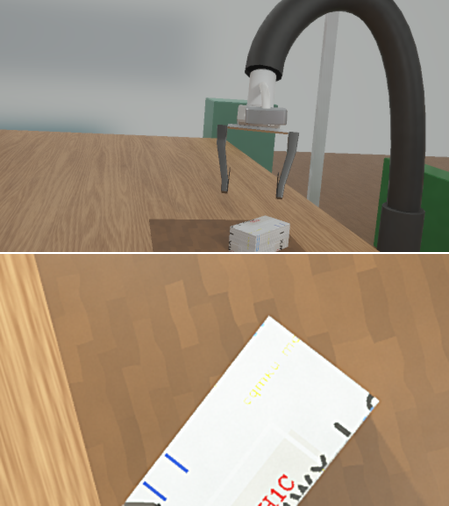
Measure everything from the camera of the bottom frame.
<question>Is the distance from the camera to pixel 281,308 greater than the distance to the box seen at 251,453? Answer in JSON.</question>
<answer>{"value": true}</answer>
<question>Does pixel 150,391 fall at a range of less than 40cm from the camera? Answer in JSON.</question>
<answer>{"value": true}</answer>
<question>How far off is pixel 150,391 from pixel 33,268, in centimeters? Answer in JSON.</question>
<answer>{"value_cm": 8.3}</answer>
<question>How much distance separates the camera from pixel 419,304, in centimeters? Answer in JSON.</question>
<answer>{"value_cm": 20.3}</answer>
